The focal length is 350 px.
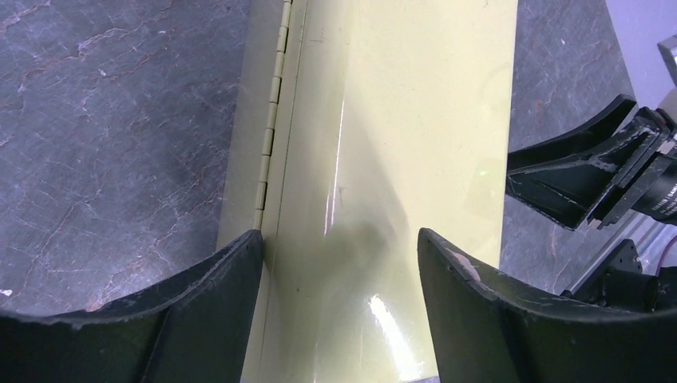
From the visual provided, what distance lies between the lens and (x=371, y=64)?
0.15 meters

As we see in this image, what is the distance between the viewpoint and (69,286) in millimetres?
265

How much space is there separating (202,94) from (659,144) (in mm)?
360

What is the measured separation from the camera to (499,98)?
204 millimetres

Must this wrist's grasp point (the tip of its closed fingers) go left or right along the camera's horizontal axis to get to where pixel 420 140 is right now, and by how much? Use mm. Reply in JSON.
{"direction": "right", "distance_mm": 39}

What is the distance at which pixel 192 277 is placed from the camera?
9.2cm

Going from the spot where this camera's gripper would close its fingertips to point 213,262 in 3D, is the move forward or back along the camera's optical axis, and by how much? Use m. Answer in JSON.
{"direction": "back", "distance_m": 0.046}

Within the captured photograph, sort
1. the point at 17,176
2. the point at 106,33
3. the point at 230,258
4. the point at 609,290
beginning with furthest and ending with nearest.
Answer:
the point at 609,290 → the point at 106,33 → the point at 17,176 → the point at 230,258

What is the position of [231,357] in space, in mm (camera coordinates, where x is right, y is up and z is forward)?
(-34, -50, 104)

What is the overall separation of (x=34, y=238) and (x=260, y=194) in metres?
0.22

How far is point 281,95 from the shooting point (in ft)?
0.51

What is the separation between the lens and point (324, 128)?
0.14 m

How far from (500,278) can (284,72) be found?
122 millimetres

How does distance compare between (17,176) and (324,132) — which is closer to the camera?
(324,132)

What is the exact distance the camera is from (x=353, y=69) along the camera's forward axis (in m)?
0.15

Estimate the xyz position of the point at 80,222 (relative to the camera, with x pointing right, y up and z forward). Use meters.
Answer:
(-0.207, -0.023, 0.268)

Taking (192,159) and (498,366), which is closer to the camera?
(498,366)

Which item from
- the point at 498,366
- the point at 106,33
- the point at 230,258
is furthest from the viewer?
the point at 106,33

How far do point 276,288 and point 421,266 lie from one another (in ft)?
0.20

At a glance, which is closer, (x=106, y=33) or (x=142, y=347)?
(x=142, y=347)

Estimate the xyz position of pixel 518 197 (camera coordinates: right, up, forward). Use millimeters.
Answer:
(160, -5, 315)

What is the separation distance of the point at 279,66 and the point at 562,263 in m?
0.53

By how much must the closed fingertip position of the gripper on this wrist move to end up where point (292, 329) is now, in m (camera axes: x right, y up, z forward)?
(-0.019, -0.036, -0.012)

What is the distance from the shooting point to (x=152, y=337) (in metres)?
0.06

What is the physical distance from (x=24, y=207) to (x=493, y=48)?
0.34m

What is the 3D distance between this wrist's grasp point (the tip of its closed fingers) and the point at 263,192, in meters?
0.04

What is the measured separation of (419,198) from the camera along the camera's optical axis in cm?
16.9
